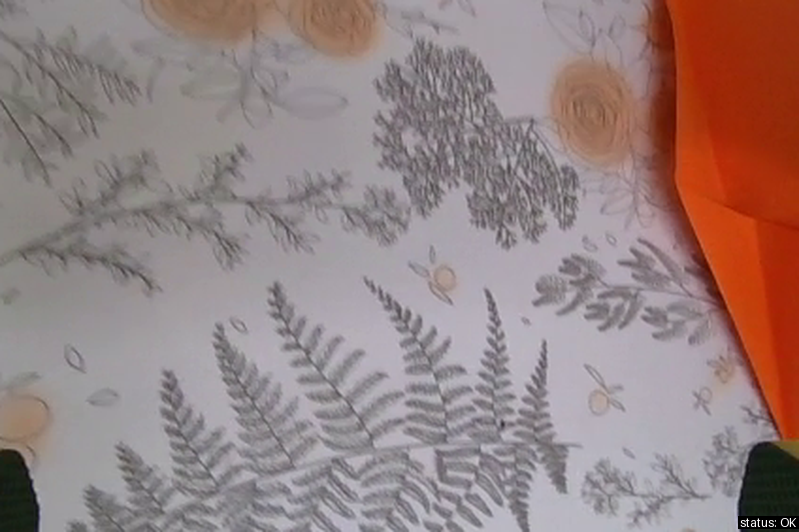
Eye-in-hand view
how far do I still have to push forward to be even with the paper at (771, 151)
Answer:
about 0.188 m
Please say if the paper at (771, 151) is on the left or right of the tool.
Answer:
right
